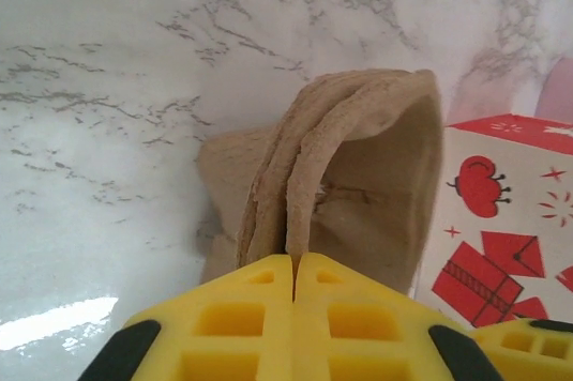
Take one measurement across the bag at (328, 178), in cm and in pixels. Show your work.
Real size ≈ 8.8 cm
Edges: (200, 175), (437, 181)
Apparent size = sqrt((437 - 200)^2 + (181 - 175)^2) = 237 px
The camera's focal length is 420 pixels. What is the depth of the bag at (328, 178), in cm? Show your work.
Depth = focal length * real size / apparent size = 420 * 8.8 / 237 = 15.6 cm
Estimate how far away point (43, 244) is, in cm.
11.9
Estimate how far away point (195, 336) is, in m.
0.062
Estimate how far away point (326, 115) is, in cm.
11.0
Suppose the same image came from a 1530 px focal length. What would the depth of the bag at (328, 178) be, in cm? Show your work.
Depth = focal length * real size / apparent size = 1530 * 8.8 / 237 = 56.8 cm
